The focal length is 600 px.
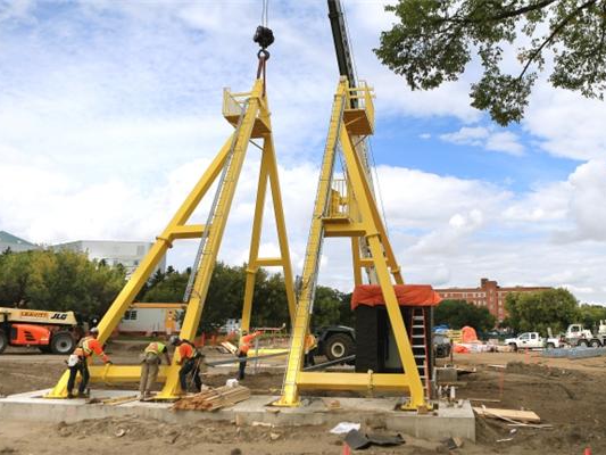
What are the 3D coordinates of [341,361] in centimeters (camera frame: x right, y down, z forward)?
(118, 408, 1829)

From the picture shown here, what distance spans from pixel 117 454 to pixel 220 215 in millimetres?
6167

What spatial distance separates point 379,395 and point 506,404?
3004mm

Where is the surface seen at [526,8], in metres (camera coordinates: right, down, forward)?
(3.68, -3.60, 9.88)

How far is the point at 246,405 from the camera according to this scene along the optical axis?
11381mm

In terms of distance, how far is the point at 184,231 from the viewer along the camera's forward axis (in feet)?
45.4

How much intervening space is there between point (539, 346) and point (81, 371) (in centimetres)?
3958

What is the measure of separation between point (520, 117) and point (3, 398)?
11739mm

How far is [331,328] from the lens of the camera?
2104 cm

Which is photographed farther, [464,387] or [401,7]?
[464,387]

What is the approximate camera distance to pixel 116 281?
142ft

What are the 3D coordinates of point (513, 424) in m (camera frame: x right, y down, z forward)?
(3.95, 3.71, 11.31)

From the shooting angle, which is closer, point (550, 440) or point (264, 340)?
point (550, 440)

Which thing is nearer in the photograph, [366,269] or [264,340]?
[366,269]

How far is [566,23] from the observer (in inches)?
438

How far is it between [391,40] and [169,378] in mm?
7831

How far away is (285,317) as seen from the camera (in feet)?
177

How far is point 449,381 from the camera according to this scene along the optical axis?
18.6m

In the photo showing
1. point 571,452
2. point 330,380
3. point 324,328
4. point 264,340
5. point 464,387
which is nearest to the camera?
point 571,452

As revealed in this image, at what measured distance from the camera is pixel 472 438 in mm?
10037

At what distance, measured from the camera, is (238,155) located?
14825mm

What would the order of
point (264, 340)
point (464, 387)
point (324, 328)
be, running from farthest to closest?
point (264, 340) > point (324, 328) > point (464, 387)

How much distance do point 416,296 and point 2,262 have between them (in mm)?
41576
